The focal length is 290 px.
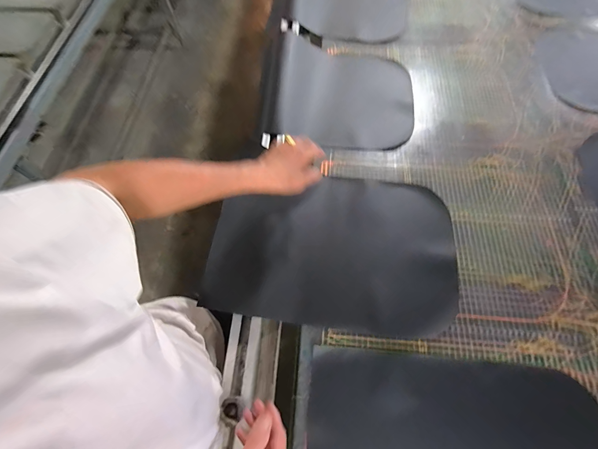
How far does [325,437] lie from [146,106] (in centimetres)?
180.8

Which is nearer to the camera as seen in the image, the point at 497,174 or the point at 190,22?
the point at 497,174

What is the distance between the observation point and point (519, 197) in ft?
2.061

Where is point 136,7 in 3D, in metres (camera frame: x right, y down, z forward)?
(-1.079, -1.439, 1.923)

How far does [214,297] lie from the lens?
0.511 metres

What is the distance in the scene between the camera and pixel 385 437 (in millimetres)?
476

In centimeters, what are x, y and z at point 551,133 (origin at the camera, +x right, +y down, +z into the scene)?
(60.1, -21.7, 69.1)

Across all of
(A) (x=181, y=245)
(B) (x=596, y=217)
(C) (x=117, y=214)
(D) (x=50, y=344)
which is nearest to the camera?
(D) (x=50, y=344)

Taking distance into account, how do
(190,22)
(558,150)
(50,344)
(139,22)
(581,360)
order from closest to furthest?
(50,344)
(581,360)
(558,150)
(190,22)
(139,22)

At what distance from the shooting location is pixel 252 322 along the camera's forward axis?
0.507m

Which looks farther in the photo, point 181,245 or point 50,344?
point 181,245

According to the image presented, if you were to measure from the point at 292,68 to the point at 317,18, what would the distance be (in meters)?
0.278

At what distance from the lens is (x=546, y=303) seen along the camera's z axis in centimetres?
53.5

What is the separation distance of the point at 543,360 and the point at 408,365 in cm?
22.6

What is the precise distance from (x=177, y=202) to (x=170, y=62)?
5.496ft

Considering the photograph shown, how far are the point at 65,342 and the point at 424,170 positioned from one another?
0.676 meters

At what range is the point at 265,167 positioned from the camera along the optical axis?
17.88 inches

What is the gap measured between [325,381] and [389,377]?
0.113 m

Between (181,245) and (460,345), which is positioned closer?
(460,345)

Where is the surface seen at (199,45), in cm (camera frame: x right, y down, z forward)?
(-58.8, -106.1, 171.8)

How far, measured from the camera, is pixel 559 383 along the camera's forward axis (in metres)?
0.521

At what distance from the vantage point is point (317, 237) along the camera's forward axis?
57.7 centimetres

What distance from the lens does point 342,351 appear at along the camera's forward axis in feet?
1.673
